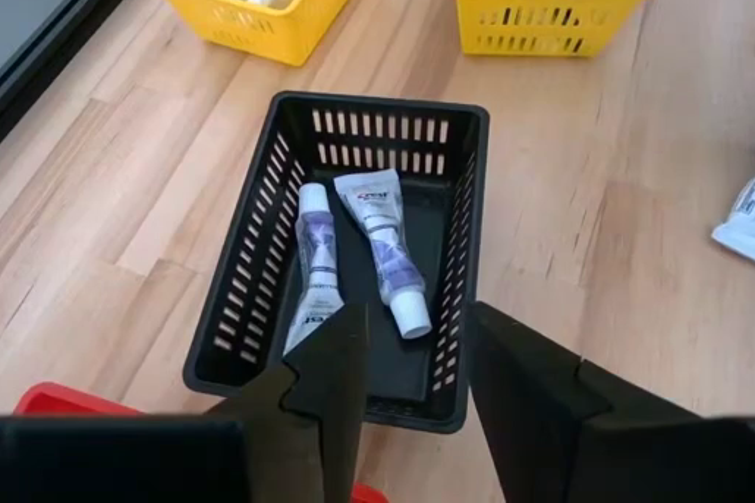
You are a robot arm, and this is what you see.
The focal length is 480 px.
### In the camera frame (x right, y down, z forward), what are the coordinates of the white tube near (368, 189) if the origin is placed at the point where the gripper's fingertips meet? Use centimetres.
(-1.3, -4.9, 15.5)

